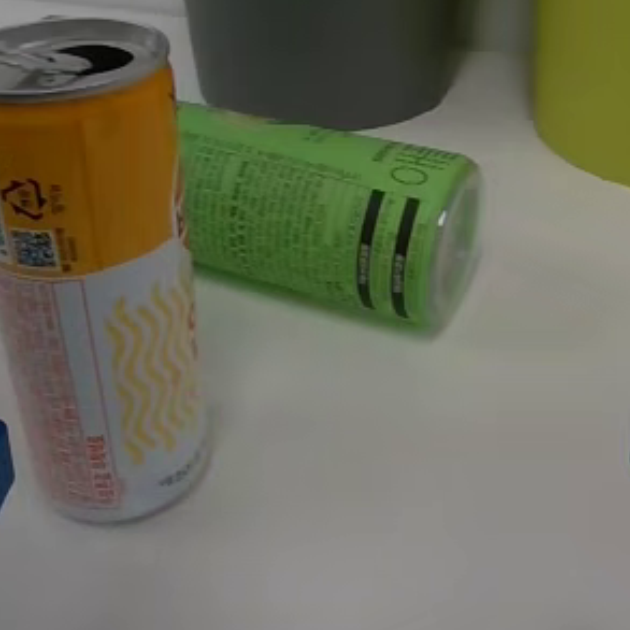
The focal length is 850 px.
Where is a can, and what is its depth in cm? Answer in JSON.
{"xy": [69, 162], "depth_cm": 18.2}
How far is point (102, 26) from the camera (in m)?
0.216
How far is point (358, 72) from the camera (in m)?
0.458
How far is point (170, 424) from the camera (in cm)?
23.0
